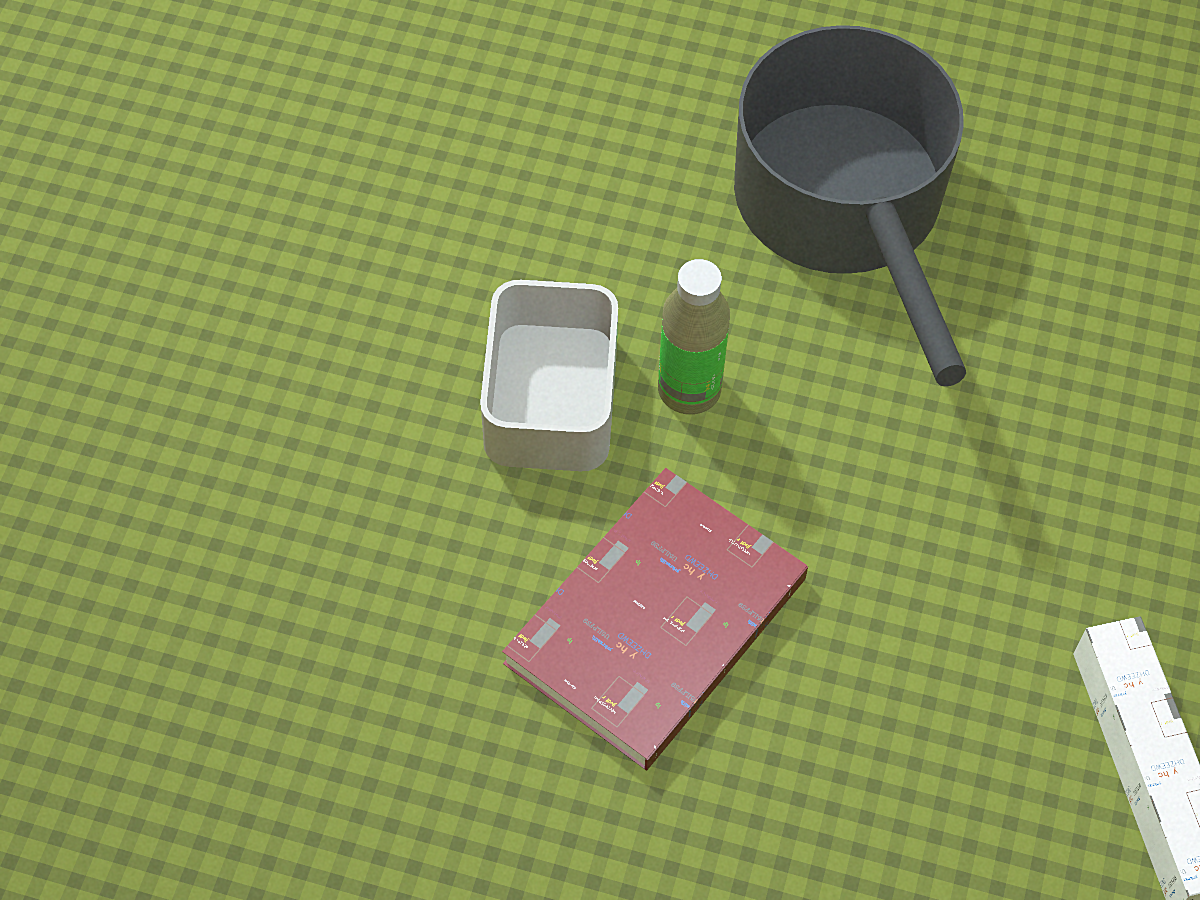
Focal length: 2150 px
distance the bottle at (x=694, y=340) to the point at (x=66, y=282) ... 0.50 m
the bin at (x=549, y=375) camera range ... 1.62 m
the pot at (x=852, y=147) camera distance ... 1.72 m
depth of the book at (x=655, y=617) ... 1.50 m
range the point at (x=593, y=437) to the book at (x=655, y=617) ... 0.14 m
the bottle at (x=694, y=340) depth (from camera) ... 1.52 m
